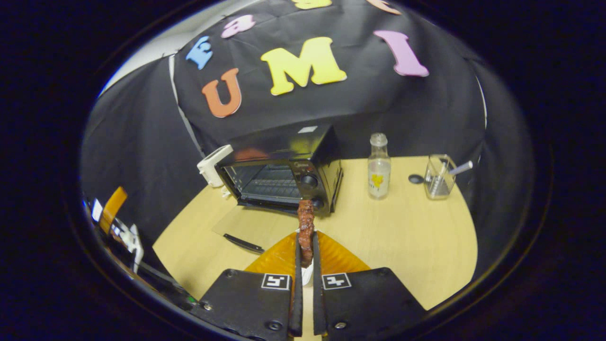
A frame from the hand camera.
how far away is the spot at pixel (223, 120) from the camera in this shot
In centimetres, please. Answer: 78.6 cm
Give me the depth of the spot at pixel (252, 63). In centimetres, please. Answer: 53.9 cm
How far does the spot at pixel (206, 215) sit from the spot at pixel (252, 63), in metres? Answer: 0.851 m
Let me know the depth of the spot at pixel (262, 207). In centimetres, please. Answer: 45.4 cm
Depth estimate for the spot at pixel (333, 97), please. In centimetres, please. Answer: 57.0 cm
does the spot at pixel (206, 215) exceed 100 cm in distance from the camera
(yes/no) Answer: No
